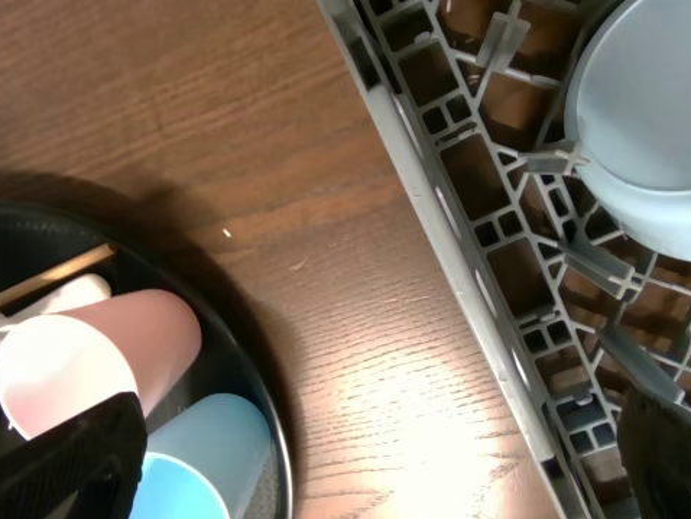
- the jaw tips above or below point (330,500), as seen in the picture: above
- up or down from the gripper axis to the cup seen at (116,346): down
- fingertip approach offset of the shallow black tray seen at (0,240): 20.9 cm
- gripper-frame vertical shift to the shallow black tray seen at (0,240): down 4.6 cm
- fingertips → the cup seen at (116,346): 17.1 cm
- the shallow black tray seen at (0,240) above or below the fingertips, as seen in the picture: above
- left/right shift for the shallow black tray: left 25.1 cm
